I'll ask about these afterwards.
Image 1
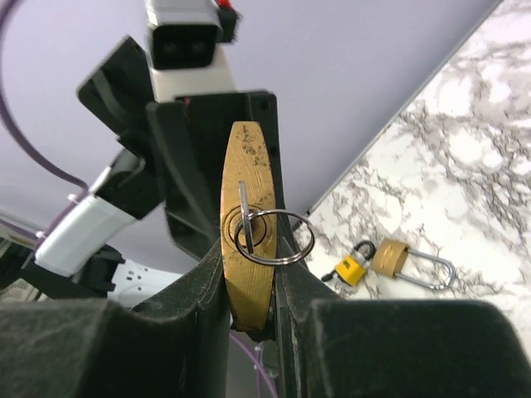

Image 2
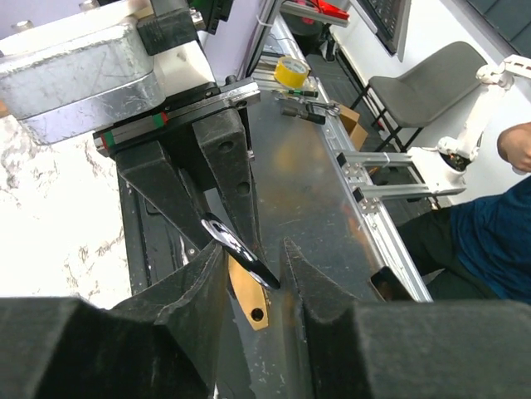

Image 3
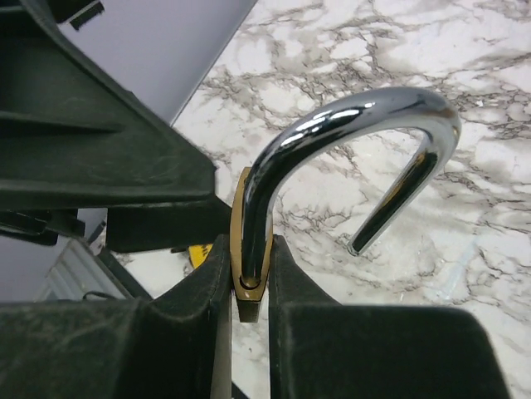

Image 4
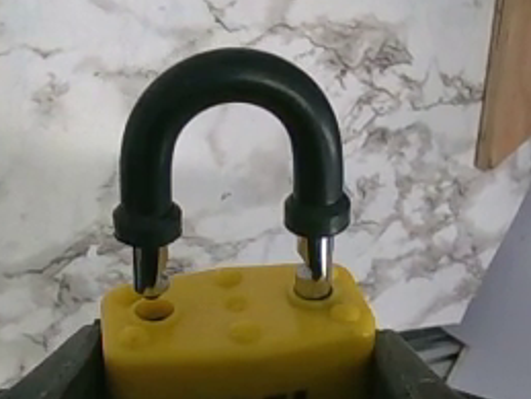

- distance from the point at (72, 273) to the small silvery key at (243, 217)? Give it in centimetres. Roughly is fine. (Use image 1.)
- distance from the point at (72, 273) to the small silvery key at (243, 217) is roughly 45 centimetres
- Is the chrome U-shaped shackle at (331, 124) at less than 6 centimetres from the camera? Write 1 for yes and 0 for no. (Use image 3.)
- 0
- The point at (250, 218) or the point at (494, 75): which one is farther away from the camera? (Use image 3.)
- Of the point at (250, 218) and the point at (494, 75), the one with the larger depth is the point at (494, 75).
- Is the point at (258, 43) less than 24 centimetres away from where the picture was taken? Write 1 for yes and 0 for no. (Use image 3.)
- 0
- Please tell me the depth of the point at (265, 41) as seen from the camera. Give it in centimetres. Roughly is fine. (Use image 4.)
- The distance from the camera to the point at (265, 41) comes out to 39 centimetres.
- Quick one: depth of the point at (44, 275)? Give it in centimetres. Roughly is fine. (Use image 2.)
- The range from the camera to the point at (44, 275) is 47 centimetres.
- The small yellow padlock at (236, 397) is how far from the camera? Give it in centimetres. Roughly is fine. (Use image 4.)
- The distance from the camera to the small yellow padlock at (236, 397) is 12 centimetres.
